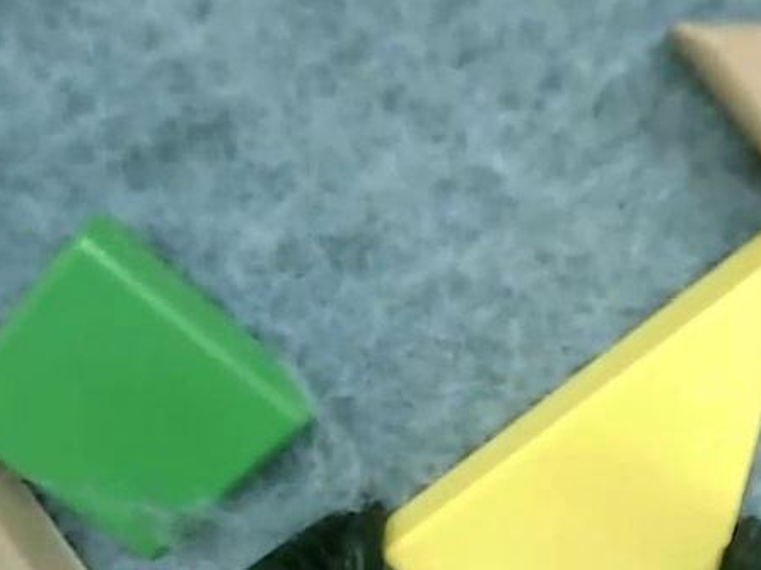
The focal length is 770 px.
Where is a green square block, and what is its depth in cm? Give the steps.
Pixel: (127, 389)
Endpoints: (15, 309), (228, 491)
Apparent size = √((228 - 15)² + (491 - 309)²) = 280 px
Real size ≈ 3.4 cm
Depth = focal length × real size / apparent size = 770 × 3.4 / 280 = 9.3 cm
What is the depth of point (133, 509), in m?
0.103
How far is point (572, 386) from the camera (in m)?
0.101
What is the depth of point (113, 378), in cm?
9.5
